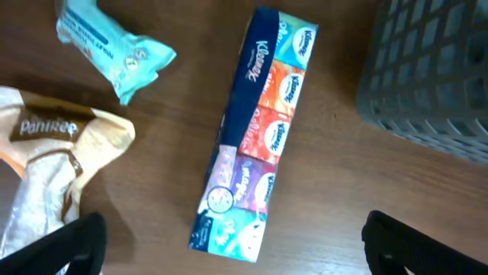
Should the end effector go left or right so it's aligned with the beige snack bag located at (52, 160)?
Left
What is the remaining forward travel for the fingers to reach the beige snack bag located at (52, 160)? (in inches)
About 5.0in
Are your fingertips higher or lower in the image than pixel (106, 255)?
Higher
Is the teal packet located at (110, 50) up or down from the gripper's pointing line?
Up
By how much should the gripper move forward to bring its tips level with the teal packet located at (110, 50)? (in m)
About 0.180m
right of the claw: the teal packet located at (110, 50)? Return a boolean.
False
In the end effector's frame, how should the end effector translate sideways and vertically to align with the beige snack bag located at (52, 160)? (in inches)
7.1in left / 1.9in down
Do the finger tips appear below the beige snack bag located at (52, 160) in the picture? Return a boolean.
True
